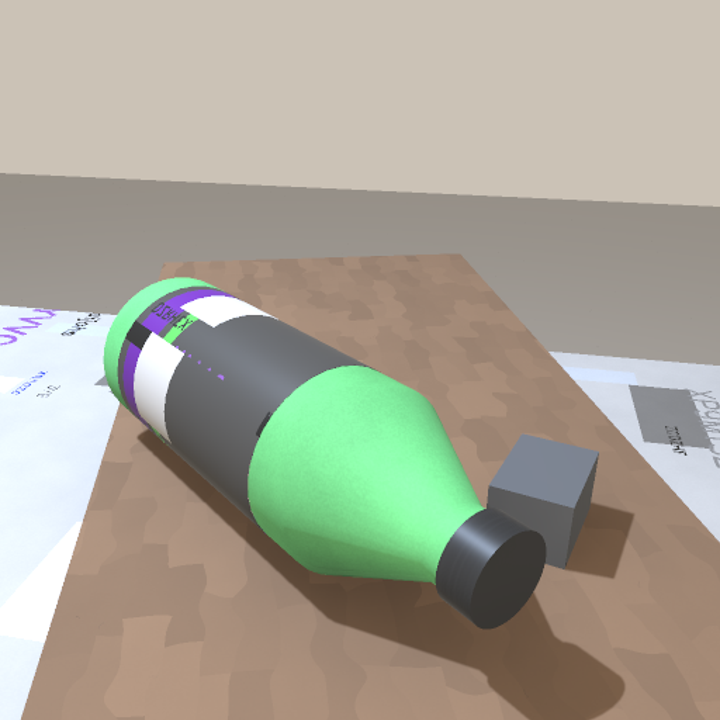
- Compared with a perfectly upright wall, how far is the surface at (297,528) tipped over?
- 2°
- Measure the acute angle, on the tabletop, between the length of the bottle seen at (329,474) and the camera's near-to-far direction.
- 39°
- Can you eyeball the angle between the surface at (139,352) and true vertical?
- 30°
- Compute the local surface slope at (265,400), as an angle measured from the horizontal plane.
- 39°
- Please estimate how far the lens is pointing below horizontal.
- 24°
